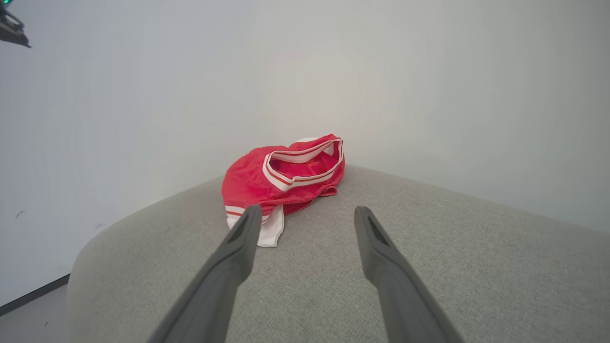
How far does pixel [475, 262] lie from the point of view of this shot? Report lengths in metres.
around 0.229 metres
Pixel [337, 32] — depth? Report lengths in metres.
around 0.577 metres
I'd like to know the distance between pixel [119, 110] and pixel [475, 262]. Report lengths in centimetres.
around 90.8 centimetres
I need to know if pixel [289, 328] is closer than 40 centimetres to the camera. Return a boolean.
true
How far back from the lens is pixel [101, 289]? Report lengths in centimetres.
around 28.2 centimetres
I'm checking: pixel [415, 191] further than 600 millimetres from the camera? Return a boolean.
false
